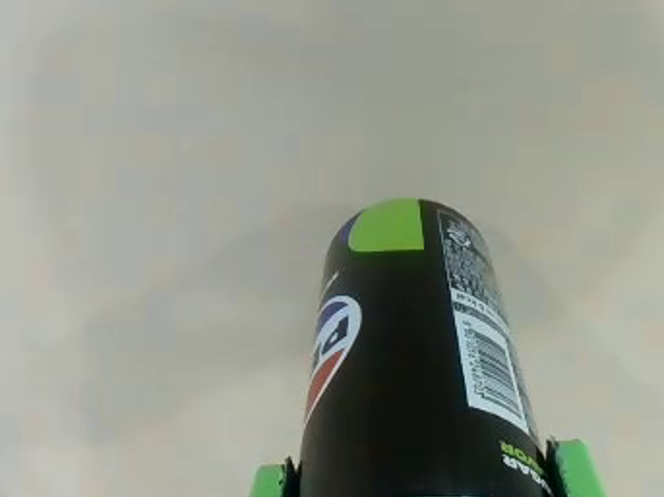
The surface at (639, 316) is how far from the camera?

27.1 cm

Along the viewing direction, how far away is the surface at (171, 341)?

29.7 cm

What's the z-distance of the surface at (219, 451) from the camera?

32.7 cm

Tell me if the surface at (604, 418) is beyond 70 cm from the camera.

Nope

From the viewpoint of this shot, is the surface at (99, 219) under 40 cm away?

Yep

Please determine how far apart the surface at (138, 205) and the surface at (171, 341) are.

6.5 cm

